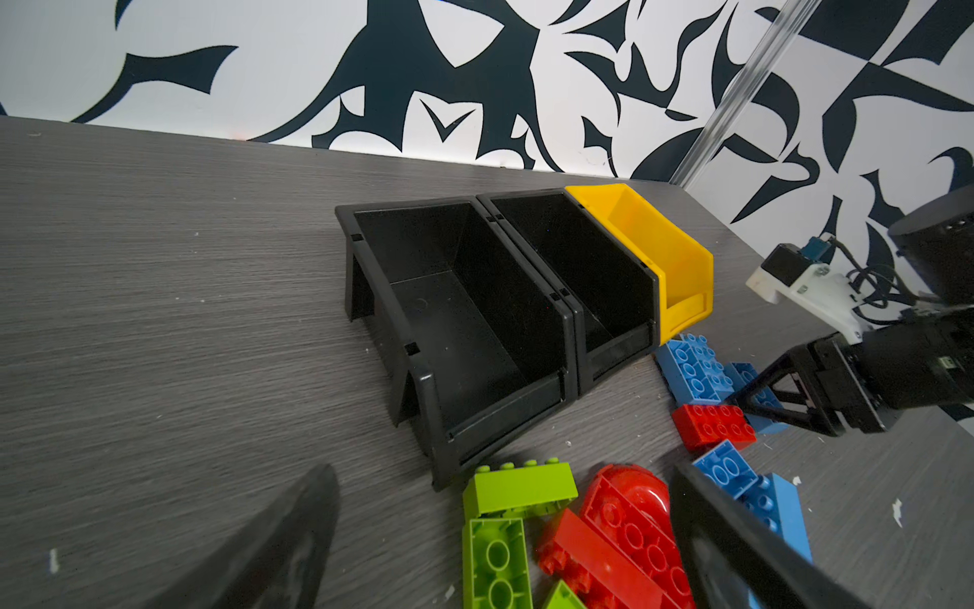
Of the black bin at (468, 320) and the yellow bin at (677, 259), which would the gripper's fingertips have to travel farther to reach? yellow bin
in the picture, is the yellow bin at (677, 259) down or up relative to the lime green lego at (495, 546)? up
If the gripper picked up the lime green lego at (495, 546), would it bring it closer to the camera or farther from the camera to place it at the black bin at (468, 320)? farther
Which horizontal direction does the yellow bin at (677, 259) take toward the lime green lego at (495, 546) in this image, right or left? left
